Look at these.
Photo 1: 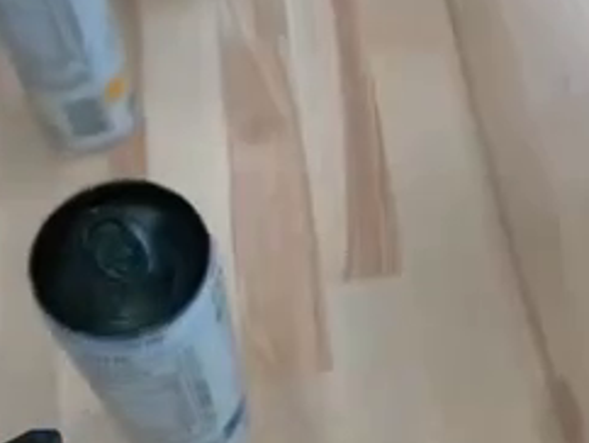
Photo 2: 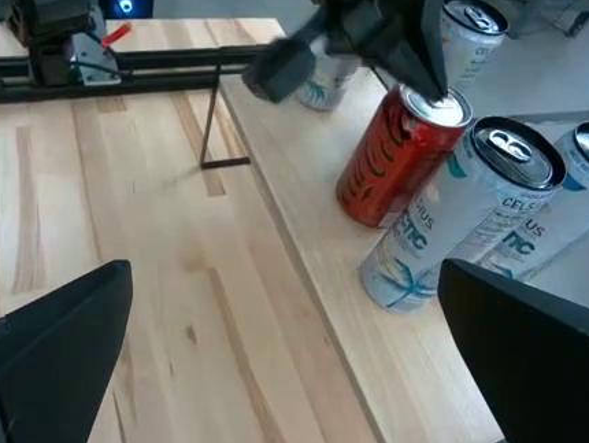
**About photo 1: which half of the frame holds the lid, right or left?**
Left

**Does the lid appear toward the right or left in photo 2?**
Right

